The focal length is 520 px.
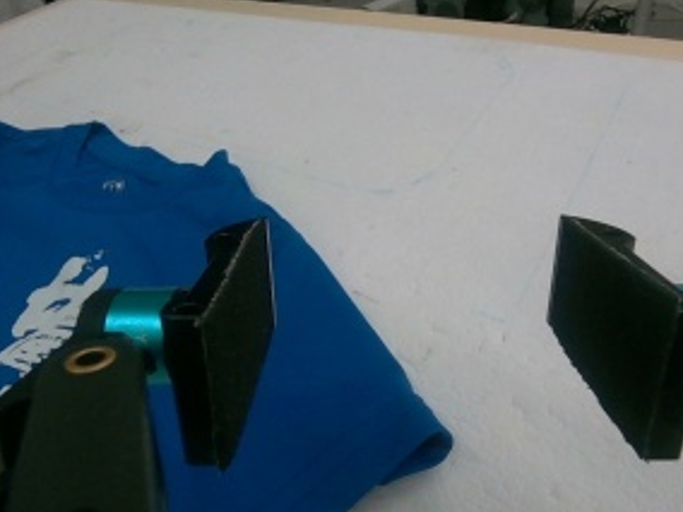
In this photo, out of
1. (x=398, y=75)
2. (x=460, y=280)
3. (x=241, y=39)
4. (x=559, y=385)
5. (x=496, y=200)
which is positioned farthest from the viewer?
(x=241, y=39)

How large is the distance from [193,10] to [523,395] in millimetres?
541

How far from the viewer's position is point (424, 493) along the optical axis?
16.2cm

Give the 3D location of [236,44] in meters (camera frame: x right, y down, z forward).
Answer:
(-0.092, -0.188, 0.469)

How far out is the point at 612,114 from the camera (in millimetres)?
298

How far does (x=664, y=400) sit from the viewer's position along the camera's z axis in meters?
0.07

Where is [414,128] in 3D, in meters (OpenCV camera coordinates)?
(0.045, -0.078, 0.319)

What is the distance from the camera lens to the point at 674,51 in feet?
1.12

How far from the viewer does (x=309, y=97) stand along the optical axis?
37.1 cm

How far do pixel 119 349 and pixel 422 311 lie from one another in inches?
6.22

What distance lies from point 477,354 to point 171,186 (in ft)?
0.64

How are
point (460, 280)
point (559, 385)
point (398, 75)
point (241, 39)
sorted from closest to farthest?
point (559, 385), point (460, 280), point (398, 75), point (241, 39)

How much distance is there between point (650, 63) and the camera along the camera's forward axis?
0.33 metres

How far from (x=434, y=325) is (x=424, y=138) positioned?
140mm

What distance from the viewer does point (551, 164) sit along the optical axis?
0.892ft

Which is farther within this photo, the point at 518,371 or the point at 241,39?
the point at 241,39

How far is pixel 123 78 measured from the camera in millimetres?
453

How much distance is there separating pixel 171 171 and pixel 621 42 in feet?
1.05

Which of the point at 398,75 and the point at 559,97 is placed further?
the point at 398,75

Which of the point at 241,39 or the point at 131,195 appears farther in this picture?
the point at 241,39

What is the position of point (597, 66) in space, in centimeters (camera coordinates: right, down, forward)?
(17.0, -12.6, 34.0)

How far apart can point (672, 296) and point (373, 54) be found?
1.236 feet

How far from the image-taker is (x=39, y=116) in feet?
1.38
